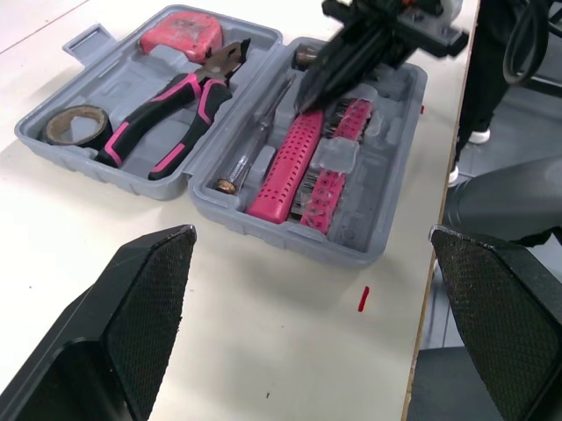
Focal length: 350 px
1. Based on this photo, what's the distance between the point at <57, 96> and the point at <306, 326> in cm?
Just about 23.2 centimetres.
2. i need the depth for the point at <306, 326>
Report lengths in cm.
Looks like 18.2 centimetres.
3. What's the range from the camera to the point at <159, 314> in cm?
Its depth is about 7.5 centimetres.
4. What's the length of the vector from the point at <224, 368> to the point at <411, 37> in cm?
Straight line: 21.1 centimetres.
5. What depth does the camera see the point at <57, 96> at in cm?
Close to 24.2 centimetres.
